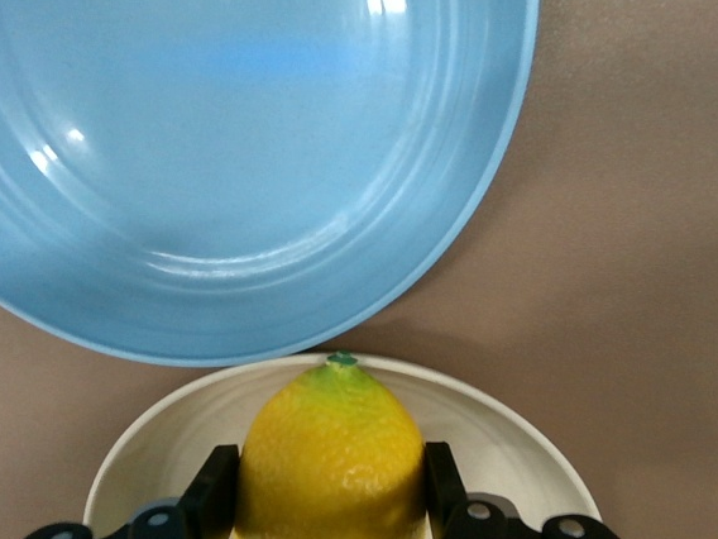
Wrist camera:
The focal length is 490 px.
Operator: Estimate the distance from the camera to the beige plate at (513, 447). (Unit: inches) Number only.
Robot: 6.7
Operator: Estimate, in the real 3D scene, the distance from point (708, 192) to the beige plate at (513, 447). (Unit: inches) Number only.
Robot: 4.1
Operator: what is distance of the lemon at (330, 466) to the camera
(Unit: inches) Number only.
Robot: 5.2
